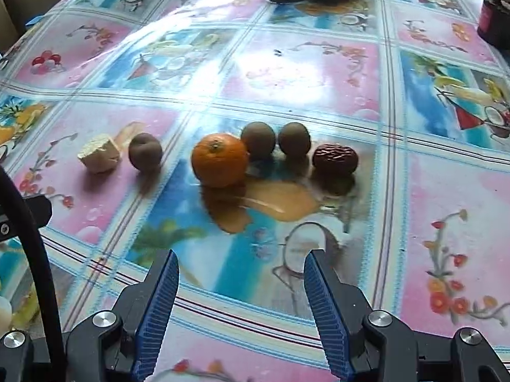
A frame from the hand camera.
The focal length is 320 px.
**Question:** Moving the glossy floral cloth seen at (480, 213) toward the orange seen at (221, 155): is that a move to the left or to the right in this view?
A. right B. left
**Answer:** B

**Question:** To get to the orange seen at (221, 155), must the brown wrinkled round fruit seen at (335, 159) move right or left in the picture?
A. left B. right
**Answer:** A

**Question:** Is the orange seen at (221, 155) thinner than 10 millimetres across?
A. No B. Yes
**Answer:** A

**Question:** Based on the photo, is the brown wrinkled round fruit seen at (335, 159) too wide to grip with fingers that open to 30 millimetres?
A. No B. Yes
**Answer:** A

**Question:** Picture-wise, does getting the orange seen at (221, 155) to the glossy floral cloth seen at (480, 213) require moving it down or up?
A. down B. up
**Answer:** A

